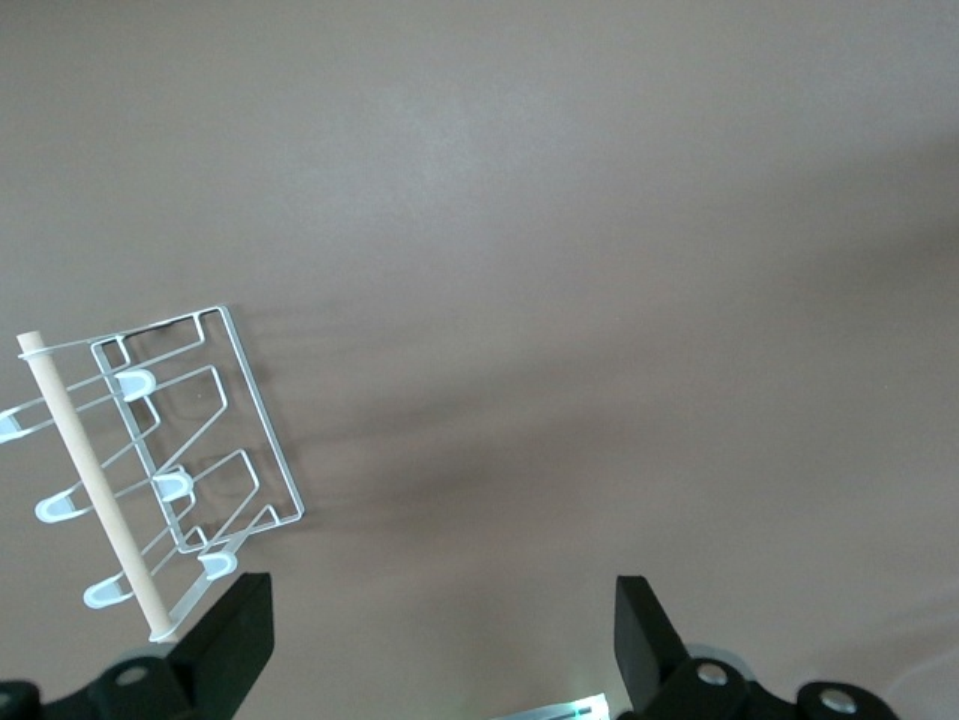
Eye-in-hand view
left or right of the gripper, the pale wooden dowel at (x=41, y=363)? left
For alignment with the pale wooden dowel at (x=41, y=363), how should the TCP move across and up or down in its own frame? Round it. left 28 centimeters, up 4 centimeters
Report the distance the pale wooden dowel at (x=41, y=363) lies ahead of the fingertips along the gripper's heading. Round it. about 22 centimeters
